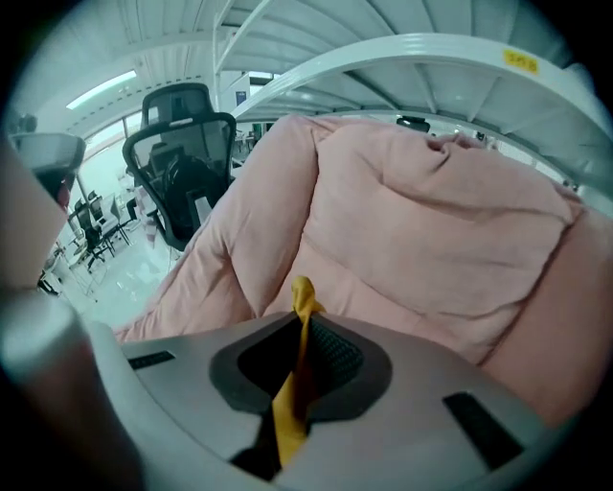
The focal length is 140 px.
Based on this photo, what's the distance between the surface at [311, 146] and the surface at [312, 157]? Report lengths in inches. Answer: Approximately 0.9 inches
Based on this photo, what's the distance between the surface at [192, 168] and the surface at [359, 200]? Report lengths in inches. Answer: Approximately 28.9 inches
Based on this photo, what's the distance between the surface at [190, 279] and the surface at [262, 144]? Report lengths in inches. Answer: Approximately 11.0 inches
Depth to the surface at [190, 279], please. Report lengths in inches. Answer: Approximately 8.2 inches
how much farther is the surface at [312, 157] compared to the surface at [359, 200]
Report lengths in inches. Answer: Approximately 2.2 inches
